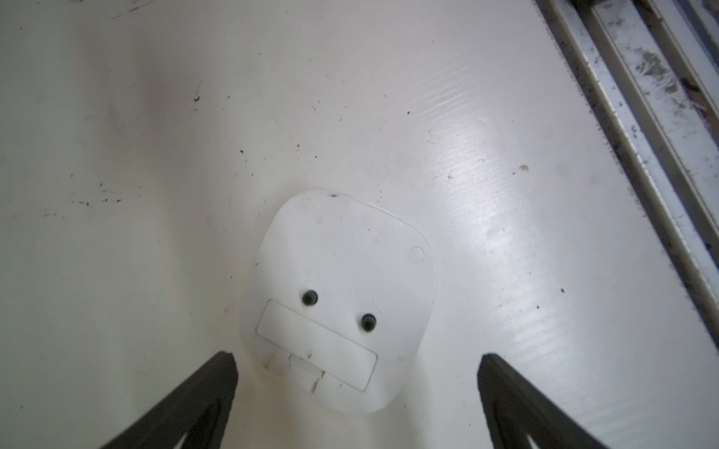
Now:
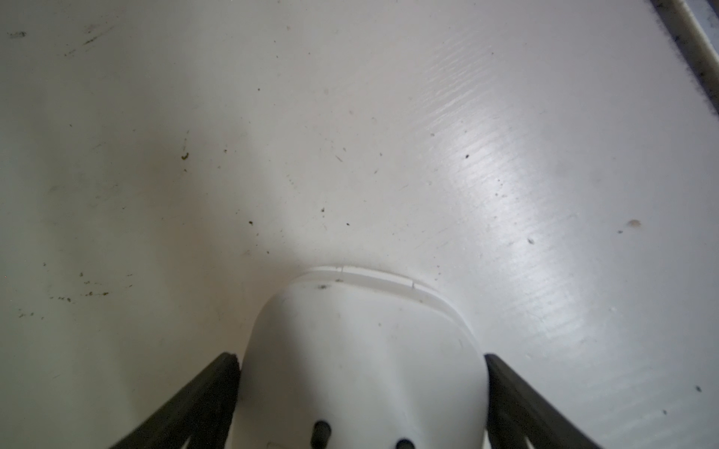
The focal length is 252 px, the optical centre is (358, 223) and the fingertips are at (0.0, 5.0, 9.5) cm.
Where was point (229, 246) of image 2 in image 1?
[222, 168]
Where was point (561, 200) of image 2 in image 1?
[474, 148]
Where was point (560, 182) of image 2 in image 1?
[473, 136]
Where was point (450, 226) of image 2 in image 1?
[391, 163]
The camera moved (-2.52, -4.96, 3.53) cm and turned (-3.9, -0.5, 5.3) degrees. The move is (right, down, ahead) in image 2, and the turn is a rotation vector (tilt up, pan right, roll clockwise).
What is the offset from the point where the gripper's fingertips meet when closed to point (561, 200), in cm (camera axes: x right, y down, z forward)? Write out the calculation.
Match in image 1: (474, 148)
Lens distortion: small
Corrected for the turn = (474, 148) rotated by (3.9, 0.5, -5.3) degrees = (471, 118)
Parallax in x = 471 - 561 = -90 px
Pixels from centre = 471 - 358 = 113 px
Depth = (focal length · move right - pixels from centre · move ahead) / parallax = (252 · (-2.52) - 113 · 3.53) / (-90) = (-635.04 - 398.89) / (-90) = -1033.93 / (-90) = 11.5 cm
Right of the camera = (x - centre x) · depth / focal length = (561 - 358) · 11.5 / 252 = 9.3 cm
Down from the camera = (y - centre y) · depth / focal length = (200 - 223) · 11.5 / 252 = -1.0 cm
Offset = (right, down, depth) - fingertips = (9.3, -1.0, 11.5) - (0.0, 5.0, 9.5) = (9.3, -6.0, 2.0) cm
Would closing now pinch that exact spot? no
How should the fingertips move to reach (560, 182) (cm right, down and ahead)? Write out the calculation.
Match in image 1: (473, 136)
Lens distortion: small
Corrected for the turn = (473, 136) rotated by (3.9, 0.5, -5.3) degrees = (469, 105)
Parallax in x = 469 - 560 = -91 px
Pixels from centre = 469 - 358 = 111 px
Depth = (focal length · move right - pixels from centre · move ahead) / parallax = (252 · (-2.52) - 111 · 3.53) / (-91) = (-635.04 - 391.83) / (-91) = -1026.87 / (-91) = 11.3 cm
Right of the camera = (x - centre x) · depth / focal length = (560 - 358) · 11.3 / 252 = 9.1 cm
Down from the camera = (y - centre y) · depth / focal length = (182 - 223) · 11.3 / 252 = -1.8 cm
Offset = (right, down, depth) - fingertips = (9.1, -1.8, 11.3) - (0.0, 5.0, 9.5) = (9.1, -6.8, 1.8) cm
Would closing now pinch that exact spot? no
